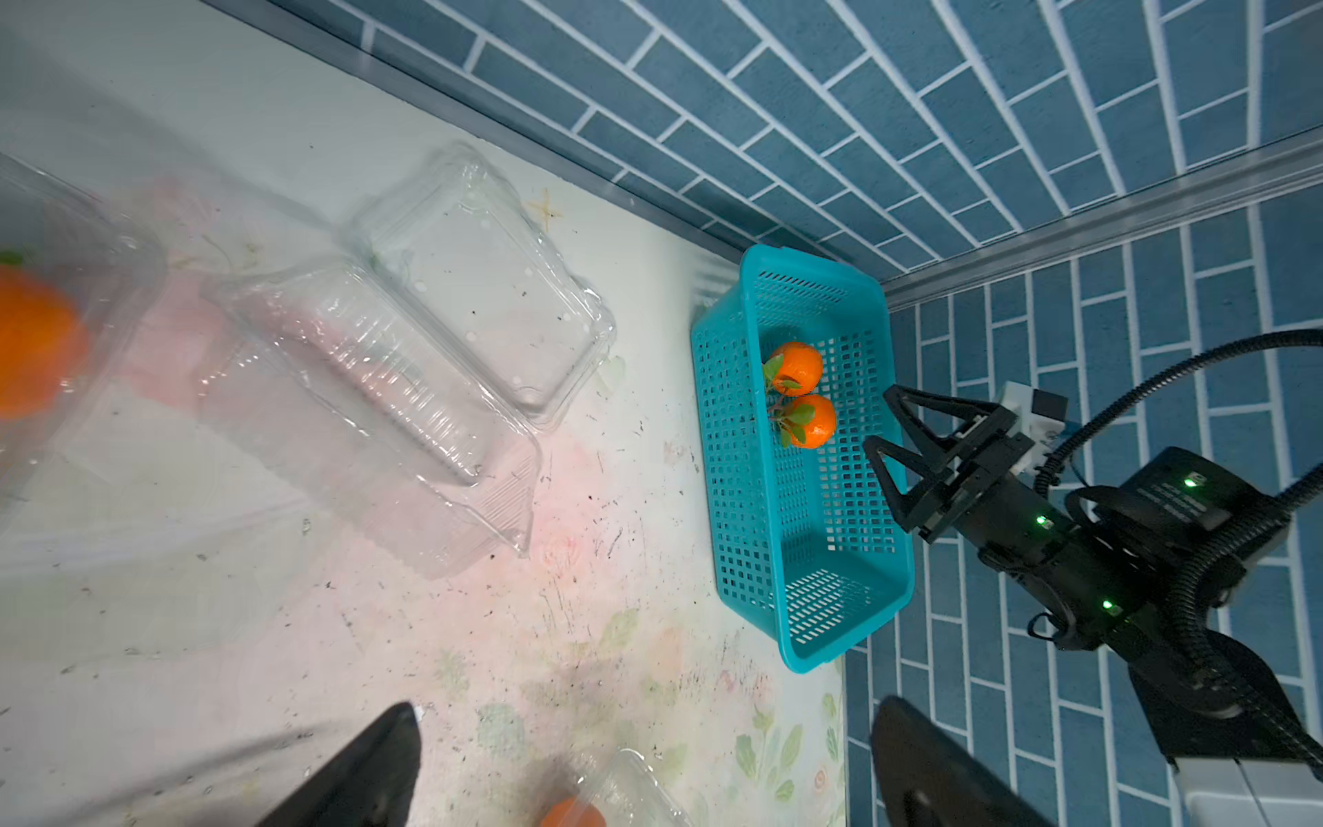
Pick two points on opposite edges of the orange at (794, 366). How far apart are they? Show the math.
Real span ≈ 5.5 cm
Edge pixels: (783, 393), (804, 344)
Span in the image = √((804 - 783)² + (393 - 344)²) = 53 px
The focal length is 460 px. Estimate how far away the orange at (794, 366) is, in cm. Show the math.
Distance from the camera = focal length · real span / span in the image = 460 · 5.5 / 53 = 47.7 cm
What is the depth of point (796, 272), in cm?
45.2
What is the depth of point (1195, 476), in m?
0.272
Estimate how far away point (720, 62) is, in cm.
34.3
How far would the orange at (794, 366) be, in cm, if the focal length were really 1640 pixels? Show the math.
Distance from the camera = focal length · real span / span in the image = 1640 · 5.5 / 53 = 170.2 cm
